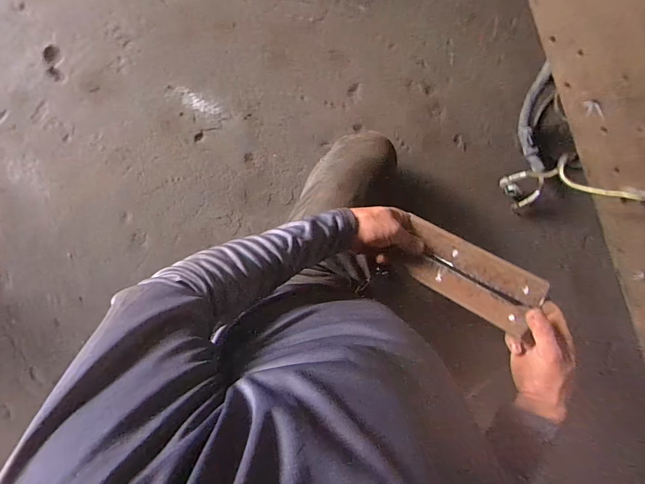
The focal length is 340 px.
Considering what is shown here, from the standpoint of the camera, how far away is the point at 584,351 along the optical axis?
34.39 inches

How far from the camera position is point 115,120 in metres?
0.745

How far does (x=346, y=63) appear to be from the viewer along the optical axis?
2.605 feet

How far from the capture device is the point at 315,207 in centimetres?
60.3

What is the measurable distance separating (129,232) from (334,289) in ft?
1.687

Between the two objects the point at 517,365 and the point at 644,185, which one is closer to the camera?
the point at 517,365

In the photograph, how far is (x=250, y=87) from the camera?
30.71 inches

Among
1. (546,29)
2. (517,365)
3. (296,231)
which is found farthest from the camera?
(546,29)

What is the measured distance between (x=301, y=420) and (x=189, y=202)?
26.70 inches

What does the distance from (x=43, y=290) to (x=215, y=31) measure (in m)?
0.681

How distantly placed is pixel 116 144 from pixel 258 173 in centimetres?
30.7

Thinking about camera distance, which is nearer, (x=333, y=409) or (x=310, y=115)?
(x=333, y=409)

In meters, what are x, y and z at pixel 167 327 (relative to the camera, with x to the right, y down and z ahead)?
(-0.116, 0.064, 0.256)

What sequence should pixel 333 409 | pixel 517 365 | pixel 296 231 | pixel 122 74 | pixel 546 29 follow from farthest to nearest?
1. pixel 122 74
2. pixel 546 29
3. pixel 517 365
4. pixel 296 231
5. pixel 333 409

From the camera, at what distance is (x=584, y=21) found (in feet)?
1.717

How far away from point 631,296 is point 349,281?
0.558 metres

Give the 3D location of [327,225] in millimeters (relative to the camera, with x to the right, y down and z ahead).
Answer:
(6, -22, 456)

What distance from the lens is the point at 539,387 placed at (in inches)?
18.08

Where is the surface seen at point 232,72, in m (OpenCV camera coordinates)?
(-0.202, -0.381, 0.773)

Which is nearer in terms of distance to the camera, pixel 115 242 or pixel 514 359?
pixel 514 359

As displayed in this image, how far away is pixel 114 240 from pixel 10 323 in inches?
10.80

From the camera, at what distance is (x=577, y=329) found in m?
0.862

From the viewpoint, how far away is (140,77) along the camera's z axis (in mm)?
743
